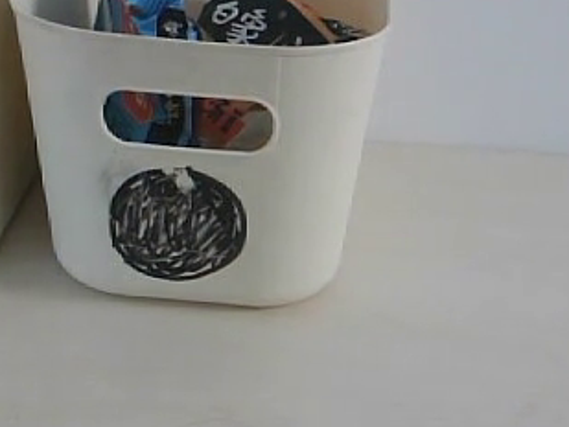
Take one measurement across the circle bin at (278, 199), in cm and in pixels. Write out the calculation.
True size ≈ 15.6 cm
Edges: (35, 116), (367, 116)
Size in the image = 367 − 35 = 332 px
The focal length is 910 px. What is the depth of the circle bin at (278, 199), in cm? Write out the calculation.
Distance = focal length × true size ÷ size in the image = 910 × 15.6 ÷ 332 = 42.8 cm
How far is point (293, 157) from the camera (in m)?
0.417
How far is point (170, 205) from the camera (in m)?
0.434
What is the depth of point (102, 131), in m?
0.415
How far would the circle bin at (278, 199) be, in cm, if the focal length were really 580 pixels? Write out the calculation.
Distance = focal length × true size ÷ size in the image = 580 × 15.6 ÷ 332 = 27.3 cm
